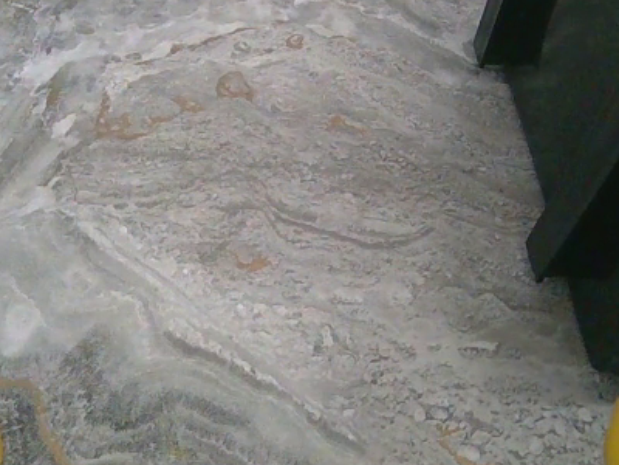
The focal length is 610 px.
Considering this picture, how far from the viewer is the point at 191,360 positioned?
0.525 ft

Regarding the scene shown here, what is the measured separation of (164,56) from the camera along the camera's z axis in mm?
226

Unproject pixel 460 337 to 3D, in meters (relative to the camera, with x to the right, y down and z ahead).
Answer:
(0.041, 0.028, 0.167)

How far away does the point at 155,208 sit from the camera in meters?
0.19

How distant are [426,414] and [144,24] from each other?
0.18m

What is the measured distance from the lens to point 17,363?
0.16 metres

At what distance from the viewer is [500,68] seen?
0.23m

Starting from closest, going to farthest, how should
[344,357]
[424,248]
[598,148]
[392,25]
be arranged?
1. [598,148]
2. [344,357]
3. [424,248]
4. [392,25]

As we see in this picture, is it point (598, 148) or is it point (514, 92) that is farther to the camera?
point (514, 92)

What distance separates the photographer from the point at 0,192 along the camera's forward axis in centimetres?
18.8

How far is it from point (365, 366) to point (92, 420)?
0.07 metres

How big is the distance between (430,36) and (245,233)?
118 mm

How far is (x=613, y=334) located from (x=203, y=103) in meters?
0.15

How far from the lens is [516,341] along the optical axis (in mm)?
167

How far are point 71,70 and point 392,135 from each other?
0.396 ft

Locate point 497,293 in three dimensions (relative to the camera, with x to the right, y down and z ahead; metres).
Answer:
(0.053, 0.017, 0.175)

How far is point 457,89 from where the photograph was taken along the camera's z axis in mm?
222

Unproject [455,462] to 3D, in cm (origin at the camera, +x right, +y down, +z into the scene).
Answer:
(3.5, 5.5, 14.9)

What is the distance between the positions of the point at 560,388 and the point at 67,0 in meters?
0.23

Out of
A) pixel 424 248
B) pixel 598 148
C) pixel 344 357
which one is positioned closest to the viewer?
pixel 598 148

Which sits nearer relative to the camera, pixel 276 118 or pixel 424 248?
pixel 424 248

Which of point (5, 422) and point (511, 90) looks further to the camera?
point (511, 90)

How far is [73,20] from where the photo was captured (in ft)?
0.78
